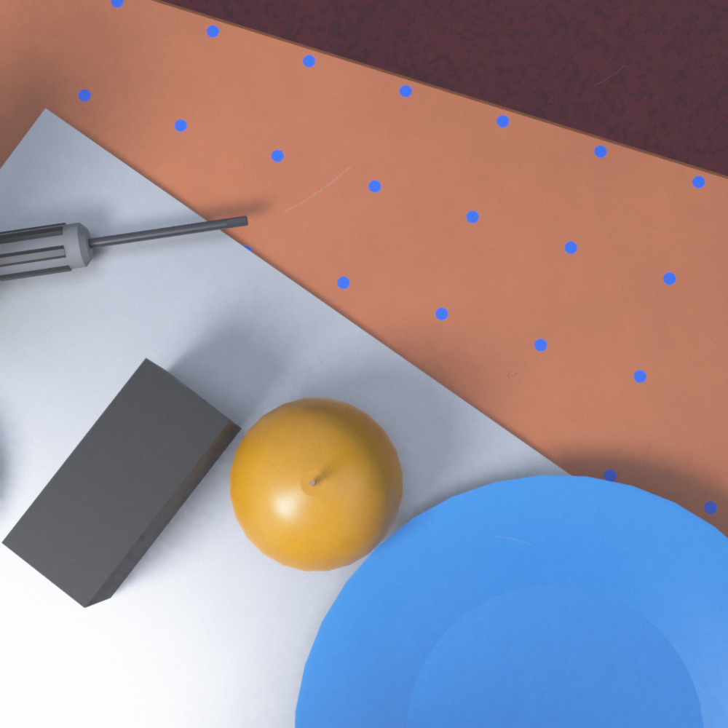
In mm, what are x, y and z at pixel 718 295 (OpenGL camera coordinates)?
(171, 33, -658)

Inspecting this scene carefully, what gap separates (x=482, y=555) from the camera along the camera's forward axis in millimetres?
634

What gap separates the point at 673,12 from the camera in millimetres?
1365

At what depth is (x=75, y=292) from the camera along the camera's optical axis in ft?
2.158

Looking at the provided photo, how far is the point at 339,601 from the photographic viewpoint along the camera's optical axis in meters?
0.620

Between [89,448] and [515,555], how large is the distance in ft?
0.659

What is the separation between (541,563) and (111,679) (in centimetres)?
20.8

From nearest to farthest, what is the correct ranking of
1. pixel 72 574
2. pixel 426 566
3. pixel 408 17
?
1. pixel 72 574
2. pixel 426 566
3. pixel 408 17

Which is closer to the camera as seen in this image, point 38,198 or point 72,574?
point 72,574

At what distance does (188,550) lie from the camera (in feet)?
2.118

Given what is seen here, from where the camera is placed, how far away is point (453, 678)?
63.5 cm

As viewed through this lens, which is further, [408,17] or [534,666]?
[408,17]

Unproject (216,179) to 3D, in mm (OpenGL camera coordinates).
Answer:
(-72, 90, -665)

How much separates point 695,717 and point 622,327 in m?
0.185

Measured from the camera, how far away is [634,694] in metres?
0.634

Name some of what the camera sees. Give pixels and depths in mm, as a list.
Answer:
- screwdriver [78,245]: 638 mm

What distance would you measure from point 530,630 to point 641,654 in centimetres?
5.3

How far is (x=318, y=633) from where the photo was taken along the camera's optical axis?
0.619 metres
